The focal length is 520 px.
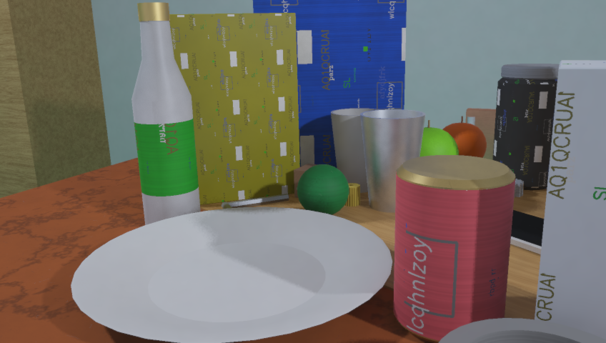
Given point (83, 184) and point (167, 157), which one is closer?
point (167, 157)

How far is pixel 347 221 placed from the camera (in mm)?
495

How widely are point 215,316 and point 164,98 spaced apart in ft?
0.783

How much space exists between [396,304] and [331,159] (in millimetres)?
382

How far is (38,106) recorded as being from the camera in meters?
1.706

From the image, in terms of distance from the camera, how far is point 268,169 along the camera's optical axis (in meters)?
0.643

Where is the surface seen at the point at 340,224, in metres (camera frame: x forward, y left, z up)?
(0.496, -0.036, -0.050)

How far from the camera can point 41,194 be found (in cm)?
69.8

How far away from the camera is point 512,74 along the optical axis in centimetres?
62.9

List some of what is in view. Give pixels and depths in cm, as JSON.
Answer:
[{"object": "bottle", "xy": [164, 123], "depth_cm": 51.7}, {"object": "hex key", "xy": [256, 201], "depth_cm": 61.7}, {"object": "ball", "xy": [323, 189], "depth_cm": 54.5}, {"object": "gear", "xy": [354, 195], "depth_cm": 60.4}]

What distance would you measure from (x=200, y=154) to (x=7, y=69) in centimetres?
136.4

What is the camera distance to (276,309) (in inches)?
14.74

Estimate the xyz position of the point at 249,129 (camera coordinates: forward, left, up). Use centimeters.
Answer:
(62.4, 6.4, 5.0)

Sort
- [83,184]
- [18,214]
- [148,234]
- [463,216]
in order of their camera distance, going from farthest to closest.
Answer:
[83,184] → [18,214] → [148,234] → [463,216]

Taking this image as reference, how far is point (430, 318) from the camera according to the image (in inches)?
12.95

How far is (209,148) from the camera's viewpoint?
614 mm

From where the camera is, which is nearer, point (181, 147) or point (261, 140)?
point (181, 147)

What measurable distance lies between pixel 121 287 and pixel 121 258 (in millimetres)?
48
